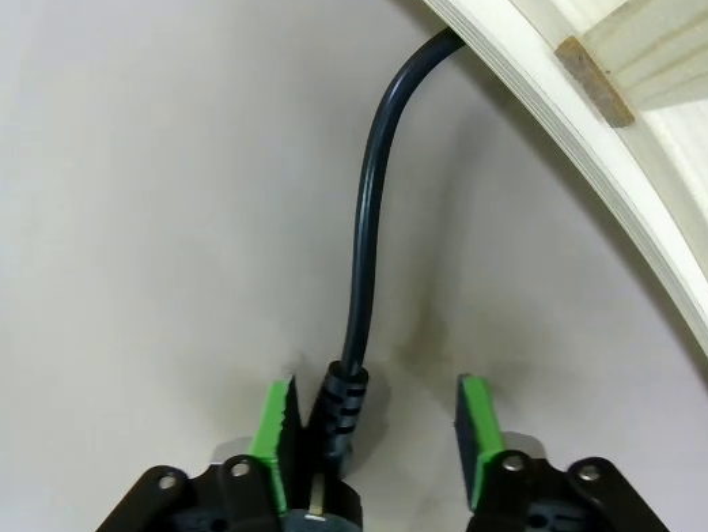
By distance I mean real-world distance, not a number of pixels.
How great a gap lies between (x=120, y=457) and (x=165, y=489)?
0.350 feet

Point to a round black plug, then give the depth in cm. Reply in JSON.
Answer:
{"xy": [340, 399], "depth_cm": 13.9}

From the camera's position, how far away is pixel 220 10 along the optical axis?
0.465 feet

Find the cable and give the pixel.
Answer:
(364, 202)

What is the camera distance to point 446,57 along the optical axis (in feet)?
0.427

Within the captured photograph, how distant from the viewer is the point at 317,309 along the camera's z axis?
157mm

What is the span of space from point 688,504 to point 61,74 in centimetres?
30.5

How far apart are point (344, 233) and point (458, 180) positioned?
38mm

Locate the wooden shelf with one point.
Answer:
[575,155]

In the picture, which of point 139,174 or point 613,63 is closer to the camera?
point 613,63

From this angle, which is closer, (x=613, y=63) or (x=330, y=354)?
(x=613, y=63)

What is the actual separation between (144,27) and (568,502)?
184 millimetres

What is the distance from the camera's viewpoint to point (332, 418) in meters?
0.141

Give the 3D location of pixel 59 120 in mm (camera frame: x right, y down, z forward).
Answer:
(-109, -54, 154)

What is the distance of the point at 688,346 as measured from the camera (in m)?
0.146

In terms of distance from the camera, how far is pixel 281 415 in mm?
126

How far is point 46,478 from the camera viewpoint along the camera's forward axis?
0.186m

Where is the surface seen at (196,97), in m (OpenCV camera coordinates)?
(-0.051, -0.054, 0.148)

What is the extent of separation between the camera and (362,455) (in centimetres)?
16.5

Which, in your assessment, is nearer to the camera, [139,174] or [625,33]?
[625,33]
